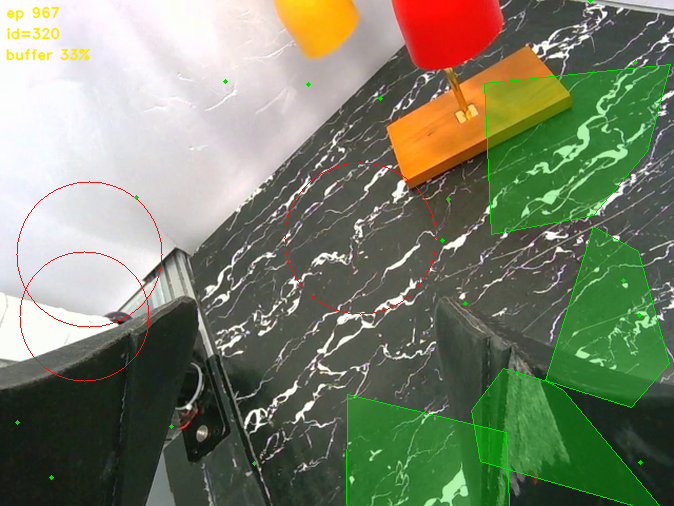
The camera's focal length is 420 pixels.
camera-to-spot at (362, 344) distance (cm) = 48.2
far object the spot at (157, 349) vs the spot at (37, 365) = spot at (157, 349)
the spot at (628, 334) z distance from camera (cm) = 34.6
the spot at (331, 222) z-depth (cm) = 60.9
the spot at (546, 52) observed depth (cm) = 54.4
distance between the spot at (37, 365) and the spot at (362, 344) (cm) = 41.7
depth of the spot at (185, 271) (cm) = 76.1
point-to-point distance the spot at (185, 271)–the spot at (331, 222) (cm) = 31.9
